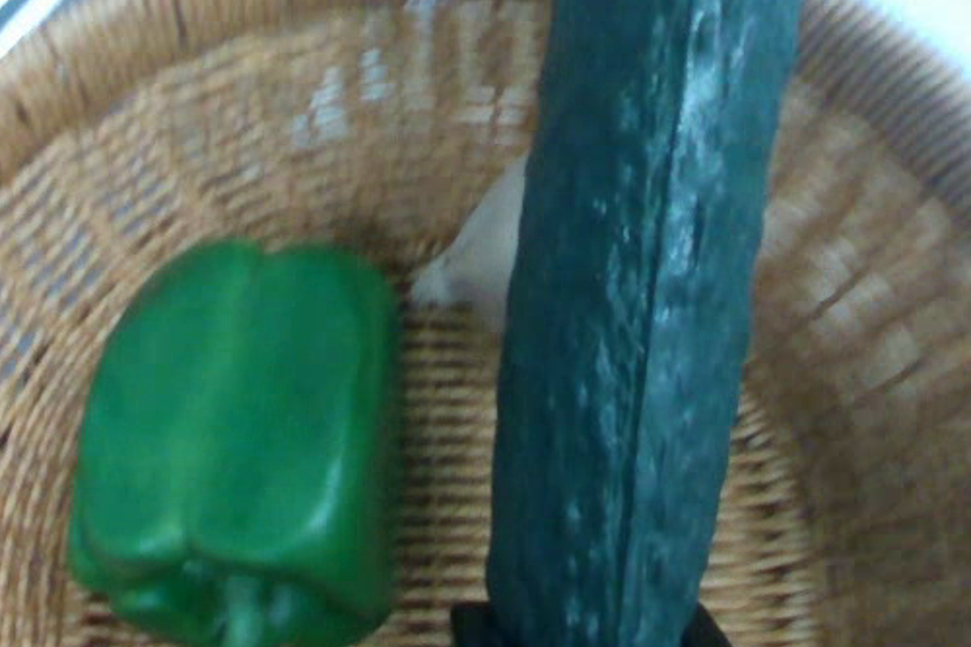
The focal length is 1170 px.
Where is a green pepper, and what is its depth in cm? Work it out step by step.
Pixel: (235, 480)
Edge pixels: (81, 447), (397, 464)
Size in the image = sqrt((397 - 81)^2 + (464 - 447)^2) = 316 px
Actual size: about 6.3 cm
Depth = focal length * actual size / size in the image = 1170 * 6.3 / 316 = 23.3 cm
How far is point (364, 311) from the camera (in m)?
0.234
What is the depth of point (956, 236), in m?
0.232
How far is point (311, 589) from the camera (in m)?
0.226
